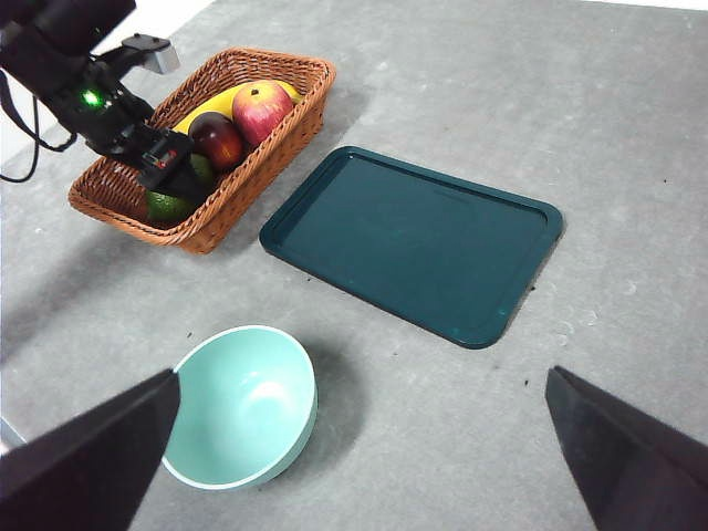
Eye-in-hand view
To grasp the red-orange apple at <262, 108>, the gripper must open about 7 cm.
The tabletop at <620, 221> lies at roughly 44 cm from the camera.
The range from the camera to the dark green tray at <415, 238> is 48 cm.
